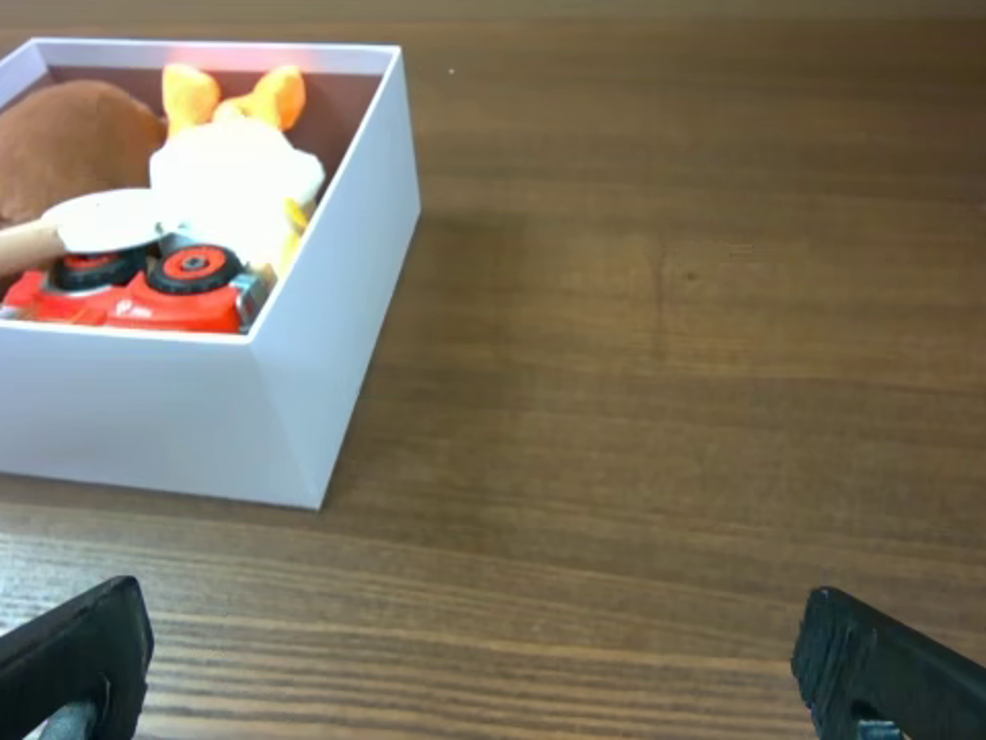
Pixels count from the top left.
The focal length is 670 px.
After going 40 centimetres forward, am I still short of the brown plush?
Options: Yes | No
Answer: No
Lateral shift needed to align the end effector with the brown plush?
Options: right: 18.0 centimetres | left: 18.0 centimetres
Answer: left: 18.0 centimetres
Give the up/down error between the gripper's forward axis and the brown plush, measured in the wrist camera view.
Options: up: 4.0 centimetres | down: 4.0 centimetres
Answer: up: 4.0 centimetres
